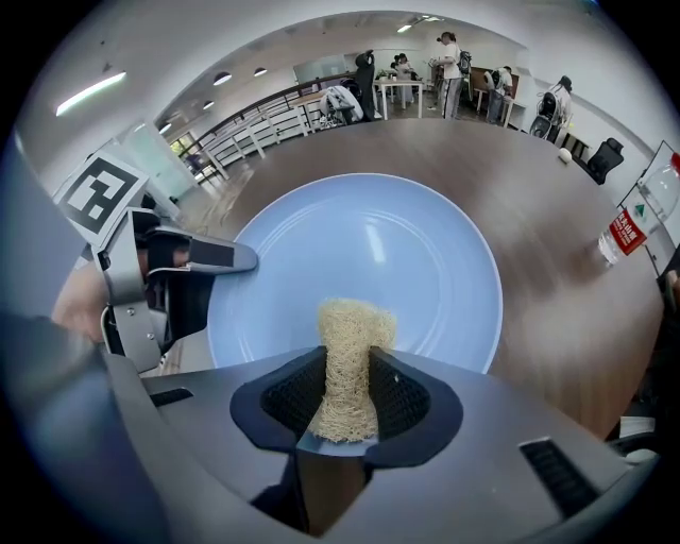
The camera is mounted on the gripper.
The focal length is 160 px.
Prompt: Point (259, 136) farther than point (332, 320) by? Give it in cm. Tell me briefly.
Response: My estimate is 239.1 centimeters.

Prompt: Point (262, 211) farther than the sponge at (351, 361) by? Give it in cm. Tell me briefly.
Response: My estimate is 7.2 centimeters.

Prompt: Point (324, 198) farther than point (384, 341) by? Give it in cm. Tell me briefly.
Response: My estimate is 7.8 centimeters.

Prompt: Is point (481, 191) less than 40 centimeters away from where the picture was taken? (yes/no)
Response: yes

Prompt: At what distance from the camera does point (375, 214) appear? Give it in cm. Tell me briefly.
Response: It's 17.1 centimeters away.

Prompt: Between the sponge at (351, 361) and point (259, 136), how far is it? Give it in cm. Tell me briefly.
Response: ~414.9 centimeters

